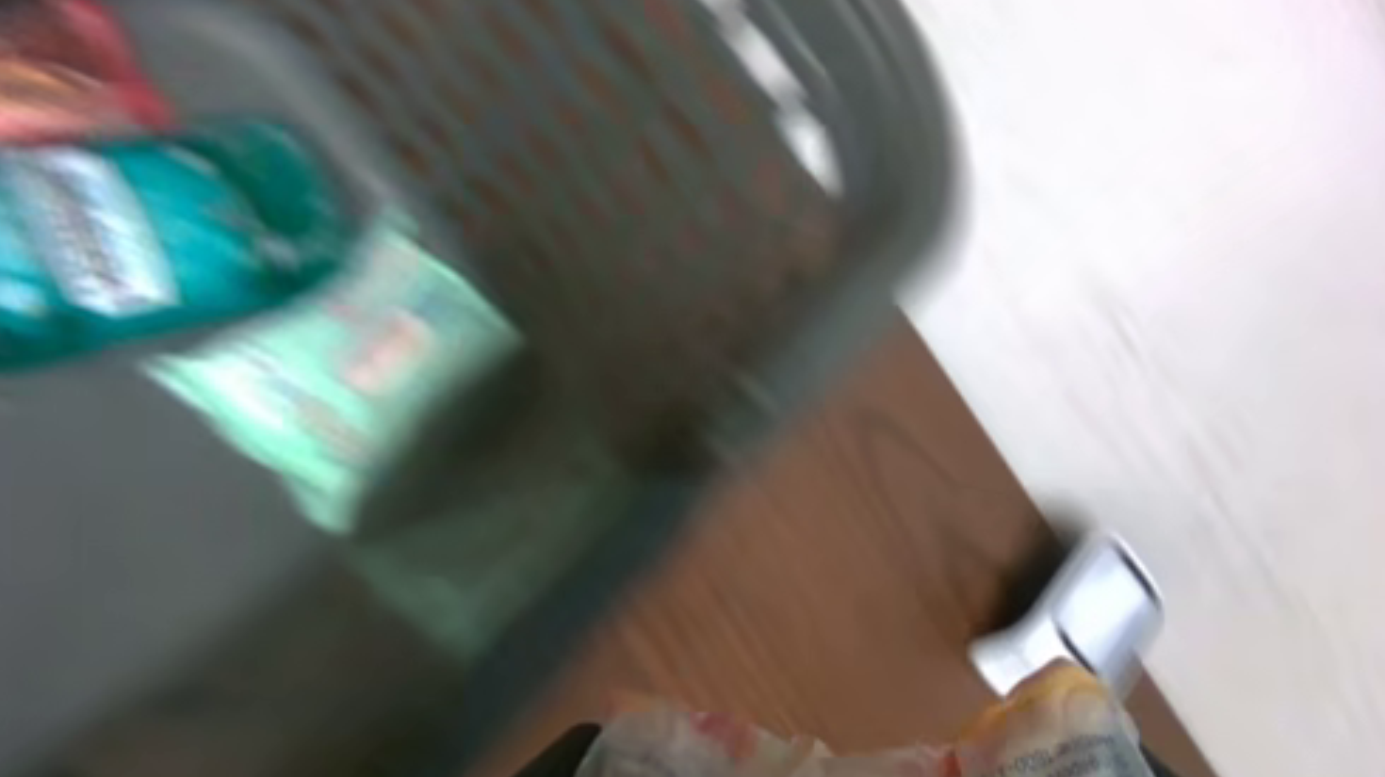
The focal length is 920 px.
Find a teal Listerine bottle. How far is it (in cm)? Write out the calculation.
Position in the image: (111, 241)
Opposite edges: (122, 140), (143, 334)
Size in the image = sqrt((143 - 122)^2 + (334 - 140)^2) = 195 px
Physical size: about 7.1 cm
Distance from the camera = focal length * physical size / size in the image = 920 * 7.1 / 195 = 33.5 cm
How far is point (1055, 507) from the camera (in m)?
0.73
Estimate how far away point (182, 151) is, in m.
0.34
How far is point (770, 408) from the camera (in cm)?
23.2
